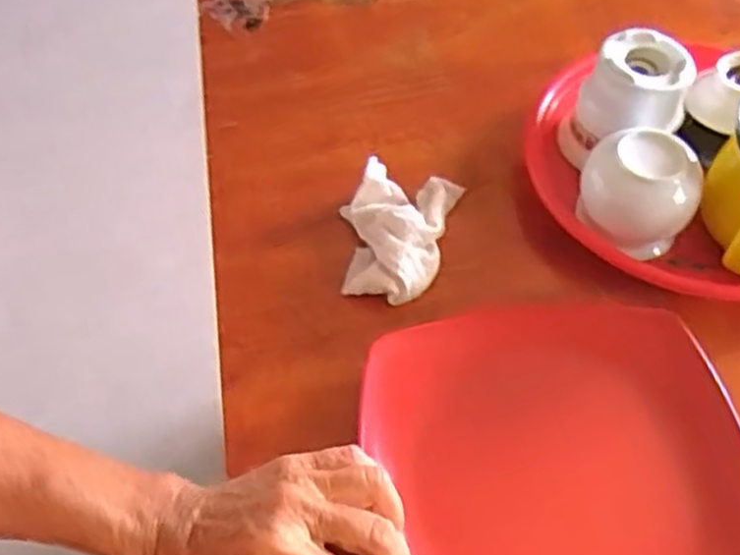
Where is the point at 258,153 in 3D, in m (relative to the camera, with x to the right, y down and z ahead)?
(-0.082, -0.091, 0.582)

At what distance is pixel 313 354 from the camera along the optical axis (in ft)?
1.570

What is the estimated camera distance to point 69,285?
3.821ft

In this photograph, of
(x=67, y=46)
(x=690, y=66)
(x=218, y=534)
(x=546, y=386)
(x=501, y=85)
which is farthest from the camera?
(x=67, y=46)

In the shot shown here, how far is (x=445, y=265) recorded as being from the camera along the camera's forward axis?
0.517 m

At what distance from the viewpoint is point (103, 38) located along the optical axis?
1.584 m

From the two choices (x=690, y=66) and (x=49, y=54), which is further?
(x=49, y=54)

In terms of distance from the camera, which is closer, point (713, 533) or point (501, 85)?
point (713, 533)

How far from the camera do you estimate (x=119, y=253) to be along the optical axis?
3.830 ft

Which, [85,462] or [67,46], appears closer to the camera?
[85,462]

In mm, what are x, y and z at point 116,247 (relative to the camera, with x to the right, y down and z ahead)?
(-375, -45, 1172)

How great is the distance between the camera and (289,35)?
0.656 meters

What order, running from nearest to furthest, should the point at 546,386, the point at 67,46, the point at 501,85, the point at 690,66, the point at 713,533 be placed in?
the point at 713,533 < the point at 546,386 < the point at 690,66 < the point at 501,85 < the point at 67,46

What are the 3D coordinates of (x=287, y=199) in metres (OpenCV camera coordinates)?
(-0.058, -0.055, 0.555)

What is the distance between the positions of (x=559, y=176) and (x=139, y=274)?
0.781 metres

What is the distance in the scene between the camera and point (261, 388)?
465mm

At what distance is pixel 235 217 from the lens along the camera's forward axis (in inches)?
21.52

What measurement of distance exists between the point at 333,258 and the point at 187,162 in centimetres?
77.1

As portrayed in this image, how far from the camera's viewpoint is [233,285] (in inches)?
20.06

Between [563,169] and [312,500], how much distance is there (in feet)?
1.027

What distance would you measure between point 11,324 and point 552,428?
3.116ft

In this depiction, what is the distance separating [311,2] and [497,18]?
0.165 meters

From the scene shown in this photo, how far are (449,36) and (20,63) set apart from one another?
4.321 ft
